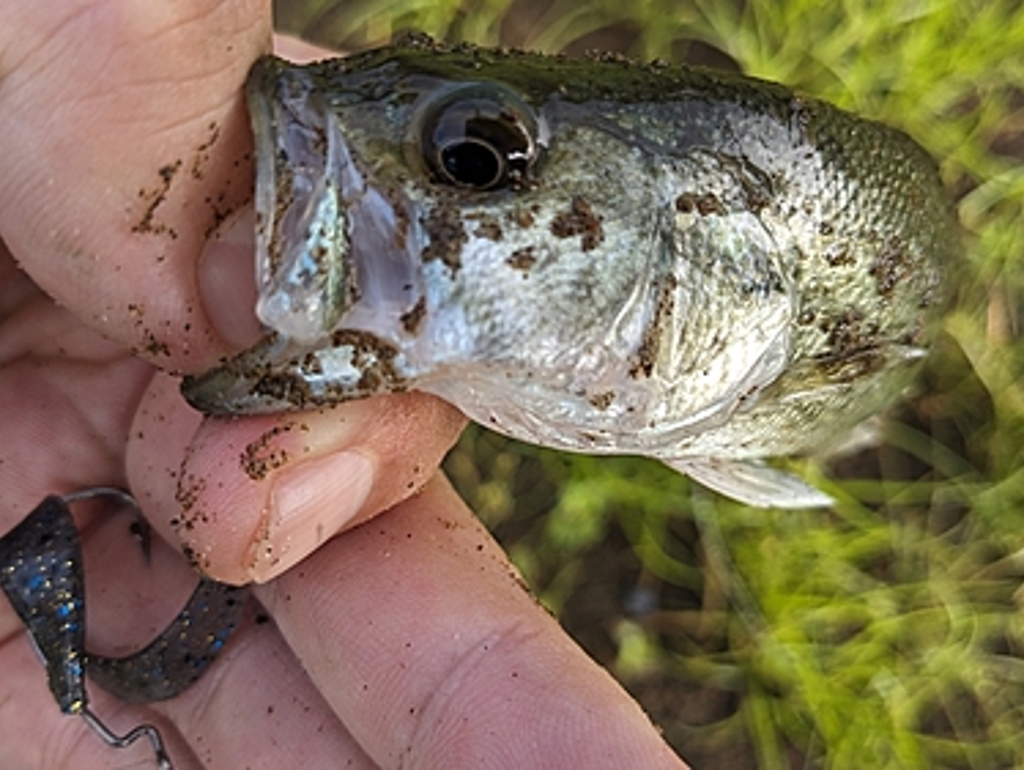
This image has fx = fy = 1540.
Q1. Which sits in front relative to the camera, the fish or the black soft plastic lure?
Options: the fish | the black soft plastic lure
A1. the fish

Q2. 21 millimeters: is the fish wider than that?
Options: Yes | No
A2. Yes

